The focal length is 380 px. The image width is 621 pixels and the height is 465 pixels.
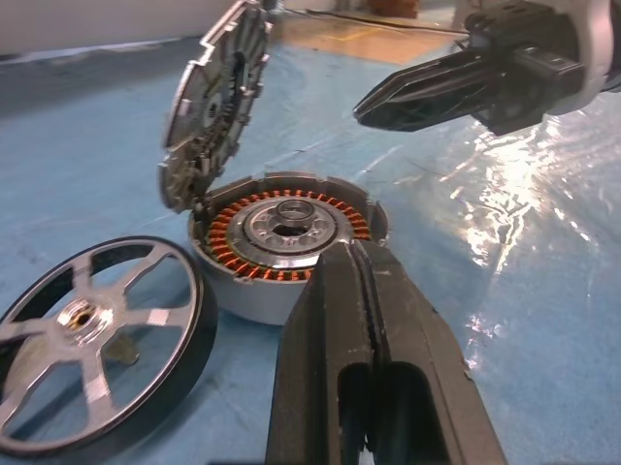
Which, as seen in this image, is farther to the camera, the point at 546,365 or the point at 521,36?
the point at 521,36

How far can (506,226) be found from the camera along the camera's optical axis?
0.243 m

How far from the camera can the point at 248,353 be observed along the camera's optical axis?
0.156 metres

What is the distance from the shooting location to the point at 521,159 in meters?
0.327

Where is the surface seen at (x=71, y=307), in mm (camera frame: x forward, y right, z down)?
(132, -84, 26)

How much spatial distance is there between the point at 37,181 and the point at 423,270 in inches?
10.29

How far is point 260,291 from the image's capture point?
0.477 feet

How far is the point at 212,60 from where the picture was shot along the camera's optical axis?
5.40 inches

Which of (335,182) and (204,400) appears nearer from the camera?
(204,400)

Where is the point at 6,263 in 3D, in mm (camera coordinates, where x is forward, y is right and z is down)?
(192, -156, 15)

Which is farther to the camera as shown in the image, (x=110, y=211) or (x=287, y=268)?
(x=110, y=211)

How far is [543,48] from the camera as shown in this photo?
18.4cm

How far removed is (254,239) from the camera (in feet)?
0.564

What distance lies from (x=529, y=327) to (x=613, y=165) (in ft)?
0.804

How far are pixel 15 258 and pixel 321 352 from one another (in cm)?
20.6

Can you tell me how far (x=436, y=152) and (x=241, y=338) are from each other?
24.8cm

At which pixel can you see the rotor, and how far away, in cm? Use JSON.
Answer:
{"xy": [92, 343], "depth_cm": 12.3}

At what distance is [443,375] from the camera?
0.059 metres
